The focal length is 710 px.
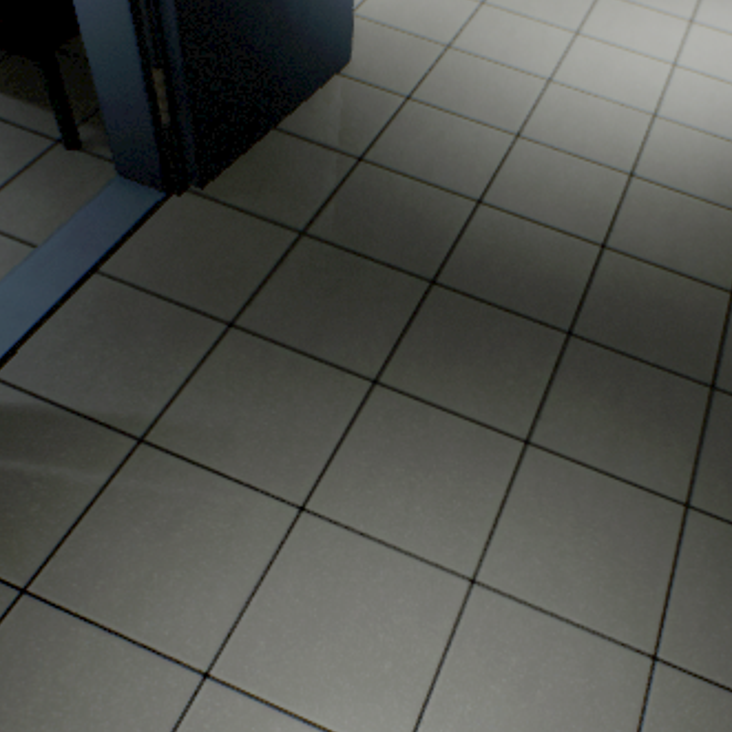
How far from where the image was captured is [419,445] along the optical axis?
6.78 feet

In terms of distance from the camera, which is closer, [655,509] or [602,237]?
[655,509]

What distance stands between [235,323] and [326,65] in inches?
54.5

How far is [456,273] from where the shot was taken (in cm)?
257

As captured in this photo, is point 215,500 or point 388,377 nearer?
point 215,500

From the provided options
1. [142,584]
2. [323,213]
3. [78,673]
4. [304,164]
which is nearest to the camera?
[78,673]

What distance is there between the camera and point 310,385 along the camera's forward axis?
86.0 inches

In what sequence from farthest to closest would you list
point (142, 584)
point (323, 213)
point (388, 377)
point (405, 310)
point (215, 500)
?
1. point (323, 213)
2. point (405, 310)
3. point (388, 377)
4. point (215, 500)
5. point (142, 584)

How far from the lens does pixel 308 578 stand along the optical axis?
1769mm

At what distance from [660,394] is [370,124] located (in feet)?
5.39

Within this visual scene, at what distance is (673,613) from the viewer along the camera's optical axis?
1764 millimetres

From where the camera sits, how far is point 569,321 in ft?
8.05

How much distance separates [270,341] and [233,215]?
0.61 m

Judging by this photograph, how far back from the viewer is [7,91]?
3.04 m

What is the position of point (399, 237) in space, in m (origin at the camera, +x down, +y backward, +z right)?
(-0.44, -2.67, 0.13)

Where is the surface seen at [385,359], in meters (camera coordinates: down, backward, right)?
(-0.01, -2.28, 0.07)

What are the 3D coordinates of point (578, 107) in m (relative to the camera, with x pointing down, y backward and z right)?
(-1.12, -3.34, 0.96)

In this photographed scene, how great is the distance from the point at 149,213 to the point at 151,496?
113cm

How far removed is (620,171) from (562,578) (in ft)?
6.26

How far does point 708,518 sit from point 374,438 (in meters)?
1.00

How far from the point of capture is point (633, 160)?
3.11 m

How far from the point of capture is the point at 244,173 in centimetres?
283

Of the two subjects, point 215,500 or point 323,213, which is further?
point 323,213
